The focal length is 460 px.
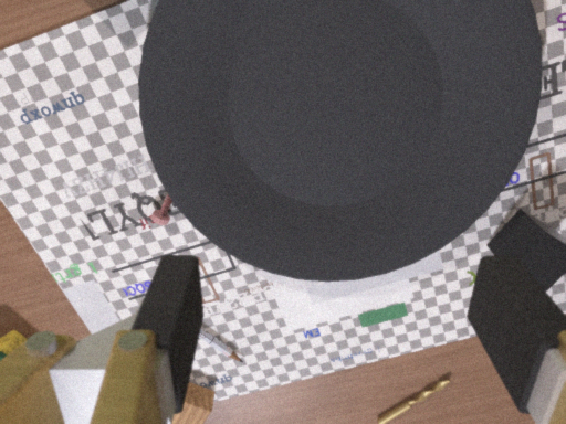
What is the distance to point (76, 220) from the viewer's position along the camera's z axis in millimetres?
314

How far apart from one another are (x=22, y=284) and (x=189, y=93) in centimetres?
19.9

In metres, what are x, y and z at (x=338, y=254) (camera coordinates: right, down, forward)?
(0.037, 0.028, 0.309)

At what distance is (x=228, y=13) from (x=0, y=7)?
128 millimetres

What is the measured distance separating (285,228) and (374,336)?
125 mm

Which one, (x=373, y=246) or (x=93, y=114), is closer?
(x=93, y=114)

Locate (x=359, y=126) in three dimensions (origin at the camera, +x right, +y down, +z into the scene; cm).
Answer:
(4.7, -5.2, 28.3)

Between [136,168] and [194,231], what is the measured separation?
2.25 inches

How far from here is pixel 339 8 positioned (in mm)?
253

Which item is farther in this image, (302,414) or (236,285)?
(302,414)

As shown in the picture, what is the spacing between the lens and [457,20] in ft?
0.82

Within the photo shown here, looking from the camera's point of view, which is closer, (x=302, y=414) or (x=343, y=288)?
(x=343, y=288)

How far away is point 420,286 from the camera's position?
1.121ft

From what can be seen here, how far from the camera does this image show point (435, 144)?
0.29 meters

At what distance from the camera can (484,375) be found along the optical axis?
0.39 m

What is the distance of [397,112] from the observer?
0.915 ft

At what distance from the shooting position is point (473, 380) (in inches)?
15.27

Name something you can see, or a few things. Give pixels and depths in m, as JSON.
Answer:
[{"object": "bolt", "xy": [161, 213], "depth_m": 0.304}, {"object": "plate", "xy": [337, 124], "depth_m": 0.282}, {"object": "block", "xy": [532, 247], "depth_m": 0.288}]
